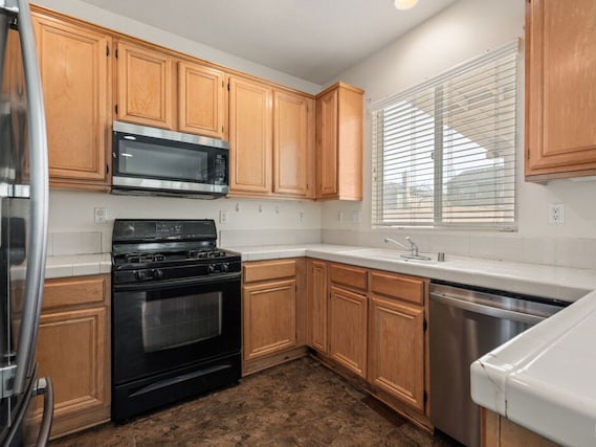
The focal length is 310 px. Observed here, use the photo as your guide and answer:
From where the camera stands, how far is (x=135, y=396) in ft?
6.16

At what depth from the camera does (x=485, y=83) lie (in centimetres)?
201

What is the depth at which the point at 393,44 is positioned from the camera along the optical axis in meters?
2.66

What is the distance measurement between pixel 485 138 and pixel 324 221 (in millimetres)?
1846

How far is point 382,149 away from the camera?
9.20 feet

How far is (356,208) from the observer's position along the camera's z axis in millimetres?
3042

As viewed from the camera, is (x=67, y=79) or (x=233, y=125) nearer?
(x=67, y=79)

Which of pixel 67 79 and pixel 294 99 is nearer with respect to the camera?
pixel 67 79

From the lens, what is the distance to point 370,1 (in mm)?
2161

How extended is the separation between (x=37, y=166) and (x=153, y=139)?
5.12ft

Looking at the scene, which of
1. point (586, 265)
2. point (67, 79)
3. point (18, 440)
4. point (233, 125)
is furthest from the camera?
point (233, 125)

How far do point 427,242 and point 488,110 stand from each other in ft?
3.29

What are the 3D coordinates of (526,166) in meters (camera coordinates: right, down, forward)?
(1.16, -0.29, 1.51)

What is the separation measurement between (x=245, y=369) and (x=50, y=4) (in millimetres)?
2937

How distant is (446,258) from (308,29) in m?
2.10

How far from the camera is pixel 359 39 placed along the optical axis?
2.63m

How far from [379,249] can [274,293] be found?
3.23 feet

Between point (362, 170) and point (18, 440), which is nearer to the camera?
point (18, 440)

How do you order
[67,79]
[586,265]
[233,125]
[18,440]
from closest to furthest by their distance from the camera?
1. [18,440]
2. [586,265]
3. [67,79]
4. [233,125]

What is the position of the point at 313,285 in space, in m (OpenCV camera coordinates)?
(0.14, 0.52, 2.59)

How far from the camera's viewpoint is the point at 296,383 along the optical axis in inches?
89.8

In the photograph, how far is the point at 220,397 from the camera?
6.94ft

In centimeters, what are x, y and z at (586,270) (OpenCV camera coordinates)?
(149, 24, 152)
